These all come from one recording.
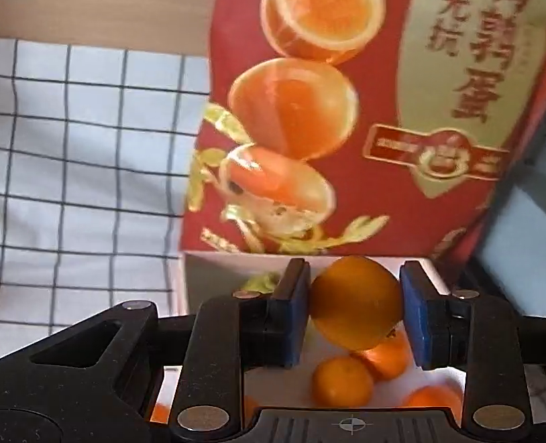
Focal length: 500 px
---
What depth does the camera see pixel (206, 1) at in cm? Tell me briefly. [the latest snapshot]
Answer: I'd estimate 36.3 centimetres.
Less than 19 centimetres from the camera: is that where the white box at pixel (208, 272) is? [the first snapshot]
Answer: no
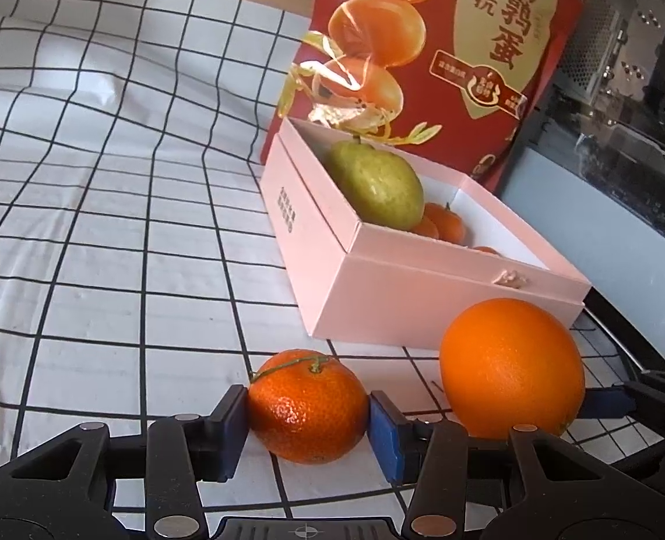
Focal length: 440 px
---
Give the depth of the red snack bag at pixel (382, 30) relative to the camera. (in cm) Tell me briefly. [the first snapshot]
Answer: It's about 29.8 centimetres away.
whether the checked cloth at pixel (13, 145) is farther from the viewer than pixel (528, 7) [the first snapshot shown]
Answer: yes
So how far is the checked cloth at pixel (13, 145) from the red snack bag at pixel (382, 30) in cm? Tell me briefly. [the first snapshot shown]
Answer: approx 29.8 centimetres
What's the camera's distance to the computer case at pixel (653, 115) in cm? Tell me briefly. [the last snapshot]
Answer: I'd estimate 33.2 centimetres.
